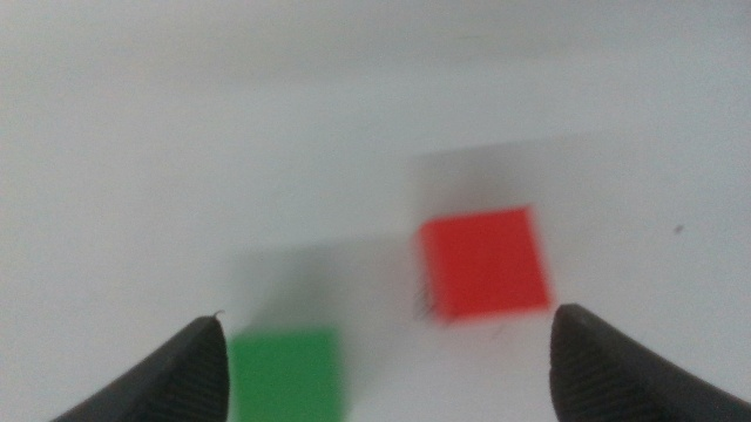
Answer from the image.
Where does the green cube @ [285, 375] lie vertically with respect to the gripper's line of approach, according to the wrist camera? Down 8.6 cm.
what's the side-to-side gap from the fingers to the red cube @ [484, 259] Right 4.6 cm.
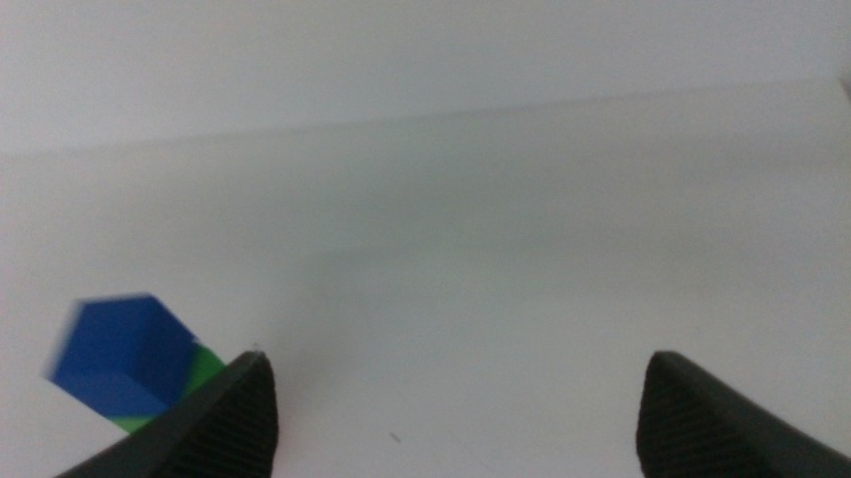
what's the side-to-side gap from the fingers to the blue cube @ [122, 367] Left 16.7 cm.
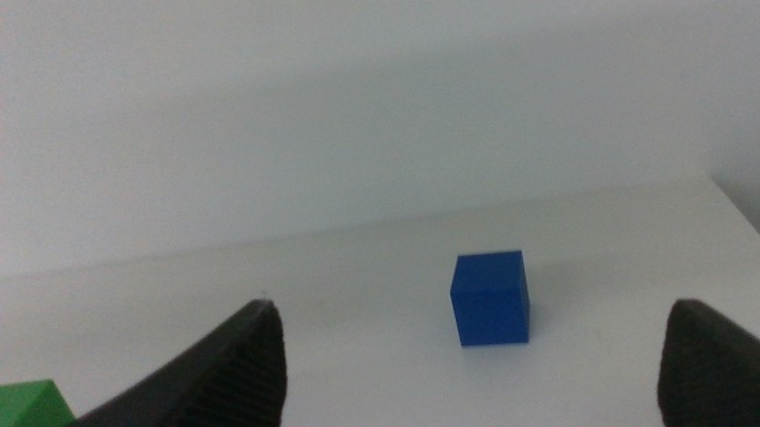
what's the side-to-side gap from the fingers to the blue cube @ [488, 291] Right 2.5 cm.
